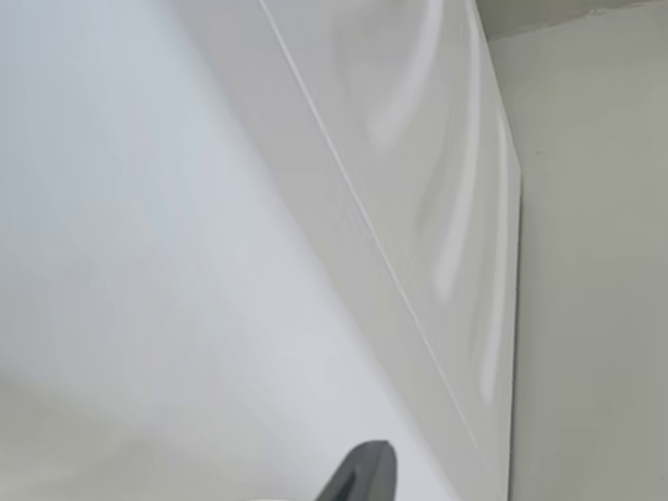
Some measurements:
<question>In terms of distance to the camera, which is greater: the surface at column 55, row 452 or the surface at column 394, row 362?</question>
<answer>the surface at column 55, row 452</answer>
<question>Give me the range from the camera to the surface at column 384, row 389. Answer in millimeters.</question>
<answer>~286 millimetres</answer>
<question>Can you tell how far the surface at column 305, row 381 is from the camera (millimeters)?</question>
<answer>~289 millimetres</answer>
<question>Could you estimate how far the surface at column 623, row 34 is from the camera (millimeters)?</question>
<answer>~787 millimetres</answer>
